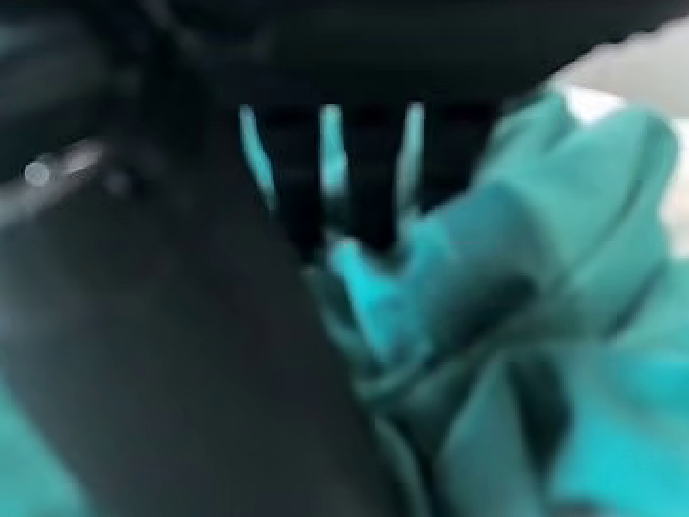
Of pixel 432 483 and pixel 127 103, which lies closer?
pixel 127 103

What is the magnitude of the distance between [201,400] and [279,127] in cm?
6.8

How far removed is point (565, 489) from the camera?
0.410 feet

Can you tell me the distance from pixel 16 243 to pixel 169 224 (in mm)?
13

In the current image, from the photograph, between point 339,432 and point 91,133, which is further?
point 339,432

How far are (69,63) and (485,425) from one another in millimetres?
104

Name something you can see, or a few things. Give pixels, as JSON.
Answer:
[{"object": "teal folds", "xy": [602, 250]}]

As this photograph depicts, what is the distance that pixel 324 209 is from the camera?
0.483 feet

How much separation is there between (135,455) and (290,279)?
27mm

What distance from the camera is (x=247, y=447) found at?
0.072 m

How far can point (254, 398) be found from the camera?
69 mm

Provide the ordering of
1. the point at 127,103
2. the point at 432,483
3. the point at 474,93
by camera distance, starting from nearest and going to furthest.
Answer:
the point at 127,103, the point at 474,93, the point at 432,483

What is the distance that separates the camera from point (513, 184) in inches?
6.49

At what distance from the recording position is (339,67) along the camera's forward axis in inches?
2.64

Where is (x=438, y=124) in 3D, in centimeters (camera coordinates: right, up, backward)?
(2.1, 3.0, -12.3)

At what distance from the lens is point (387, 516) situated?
0.309ft

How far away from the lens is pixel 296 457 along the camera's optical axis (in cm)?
7.6

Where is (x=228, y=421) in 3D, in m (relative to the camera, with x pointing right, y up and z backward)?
(-0.014, -0.019, -0.069)
